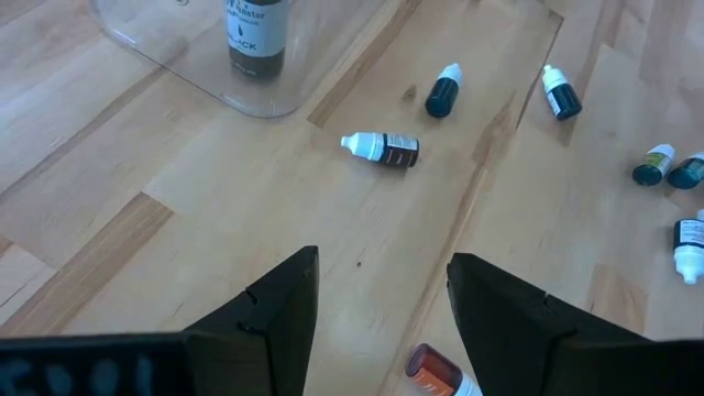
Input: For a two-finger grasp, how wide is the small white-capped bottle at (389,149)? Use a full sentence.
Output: The breadth of the small white-capped bottle at (389,149) is about 1.8 cm.
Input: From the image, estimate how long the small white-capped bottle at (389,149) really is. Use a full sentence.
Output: The longest visible dimension of the small white-capped bottle at (389,149) is 4.9 cm.
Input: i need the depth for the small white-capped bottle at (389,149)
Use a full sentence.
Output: From the lens, the small white-capped bottle at (389,149) is about 22.2 cm away.
